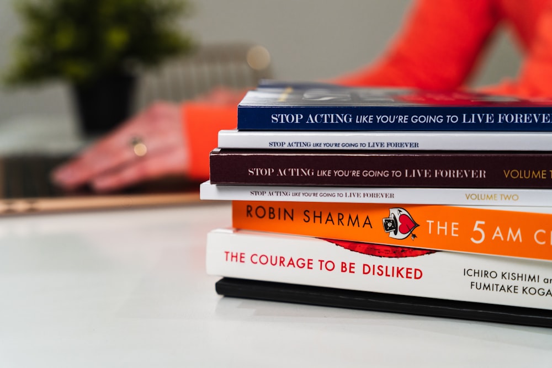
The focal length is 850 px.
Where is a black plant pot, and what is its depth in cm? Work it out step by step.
Position in the image: (104, 102)
Edge pixels: (80, 125), (133, 75)
Span in pixels = √((133 - 80)² + (125 - 75)²) = 73 px
Real span ≈ 14.0 cm
Depth = focal length · real span / span in pixels = 850 · 14.0 / 73 = 163.0 cm
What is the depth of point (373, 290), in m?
0.916
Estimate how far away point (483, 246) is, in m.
0.895
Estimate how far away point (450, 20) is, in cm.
146.6
